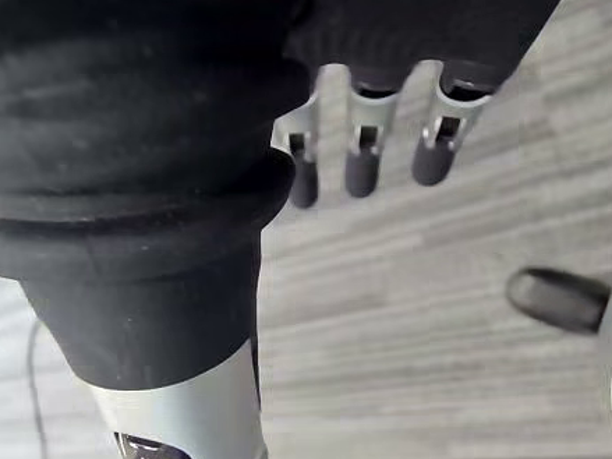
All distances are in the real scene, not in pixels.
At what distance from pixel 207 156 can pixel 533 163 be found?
656 mm

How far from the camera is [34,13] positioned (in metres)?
0.043

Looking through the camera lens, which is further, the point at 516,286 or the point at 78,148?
the point at 516,286

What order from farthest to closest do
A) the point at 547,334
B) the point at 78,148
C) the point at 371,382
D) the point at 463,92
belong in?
the point at 371,382 → the point at 547,334 → the point at 463,92 → the point at 78,148

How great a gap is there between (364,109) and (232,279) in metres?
0.099

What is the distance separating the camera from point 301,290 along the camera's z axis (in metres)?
0.754

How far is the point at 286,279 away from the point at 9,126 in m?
0.730

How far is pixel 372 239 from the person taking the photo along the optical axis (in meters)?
0.703

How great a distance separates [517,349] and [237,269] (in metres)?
0.640

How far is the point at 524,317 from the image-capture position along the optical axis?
594 mm

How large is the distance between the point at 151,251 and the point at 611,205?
2.196 feet

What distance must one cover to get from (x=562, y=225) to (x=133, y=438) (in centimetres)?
64.6

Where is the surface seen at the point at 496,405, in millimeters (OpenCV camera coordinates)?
(282, 259, 599)

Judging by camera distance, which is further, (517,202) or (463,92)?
(517,202)

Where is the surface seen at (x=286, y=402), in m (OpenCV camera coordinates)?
(-0.034, 0.310, 0.749)

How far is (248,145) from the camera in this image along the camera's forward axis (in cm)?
5.9

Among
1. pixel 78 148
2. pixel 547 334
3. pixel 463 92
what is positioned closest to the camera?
pixel 78 148

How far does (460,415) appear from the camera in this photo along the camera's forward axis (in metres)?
0.619

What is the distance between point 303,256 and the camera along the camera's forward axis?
2.494ft

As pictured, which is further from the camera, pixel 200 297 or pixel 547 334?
pixel 547 334

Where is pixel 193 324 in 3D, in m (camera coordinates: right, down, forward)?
(-0.017, 0.014, 0.064)

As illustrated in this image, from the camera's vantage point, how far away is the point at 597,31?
0.587m

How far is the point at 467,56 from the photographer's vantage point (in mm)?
95
